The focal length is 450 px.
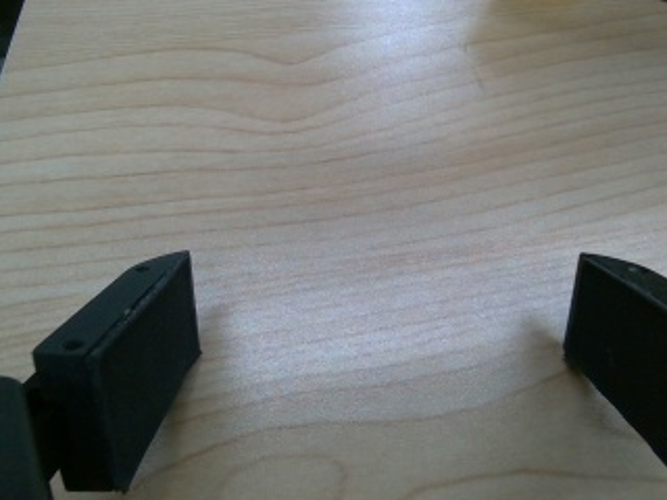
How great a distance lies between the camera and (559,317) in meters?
0.10

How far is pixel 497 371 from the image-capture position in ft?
0.33

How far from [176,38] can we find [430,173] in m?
0.10

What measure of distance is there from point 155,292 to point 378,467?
2.21 inches

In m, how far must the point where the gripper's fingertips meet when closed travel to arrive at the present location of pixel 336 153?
0.04

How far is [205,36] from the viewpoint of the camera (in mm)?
151

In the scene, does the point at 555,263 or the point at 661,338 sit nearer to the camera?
the point at 661,338

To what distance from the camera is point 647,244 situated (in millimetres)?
114

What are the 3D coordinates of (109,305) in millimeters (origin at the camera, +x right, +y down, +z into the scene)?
(-34, 8, 70)

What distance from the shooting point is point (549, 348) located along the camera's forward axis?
0.10 m

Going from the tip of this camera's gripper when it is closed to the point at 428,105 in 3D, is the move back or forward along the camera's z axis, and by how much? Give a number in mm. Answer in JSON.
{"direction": "forward", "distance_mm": 22}

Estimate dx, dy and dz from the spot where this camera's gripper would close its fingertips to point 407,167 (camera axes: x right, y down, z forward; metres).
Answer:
(0.009, -0.030, 0.012)

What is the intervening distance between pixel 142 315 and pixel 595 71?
15.0 centimetres

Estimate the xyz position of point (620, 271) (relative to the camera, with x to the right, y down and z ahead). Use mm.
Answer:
(50, 4, 78)

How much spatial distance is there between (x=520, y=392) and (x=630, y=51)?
12.3cm

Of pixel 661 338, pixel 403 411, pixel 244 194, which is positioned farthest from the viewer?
pixel 244 194

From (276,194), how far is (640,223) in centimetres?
9.6

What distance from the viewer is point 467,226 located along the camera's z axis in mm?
117

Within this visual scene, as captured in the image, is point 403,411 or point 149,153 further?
point 149,153

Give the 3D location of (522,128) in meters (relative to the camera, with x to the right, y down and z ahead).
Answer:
(0.055, -0.036, 0.132)

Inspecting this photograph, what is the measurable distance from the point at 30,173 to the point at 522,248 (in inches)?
5.26

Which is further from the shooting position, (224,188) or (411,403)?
(224,188)

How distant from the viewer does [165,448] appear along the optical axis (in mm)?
94

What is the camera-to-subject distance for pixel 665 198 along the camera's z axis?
12.0cm

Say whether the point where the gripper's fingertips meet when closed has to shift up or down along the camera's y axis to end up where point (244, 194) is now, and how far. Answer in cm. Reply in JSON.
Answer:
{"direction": "up", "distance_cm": 2.2}

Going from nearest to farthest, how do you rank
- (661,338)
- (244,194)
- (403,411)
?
1. (661,338)
2. (403,411)
3. (244,194)

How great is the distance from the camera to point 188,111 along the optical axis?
0.444ft
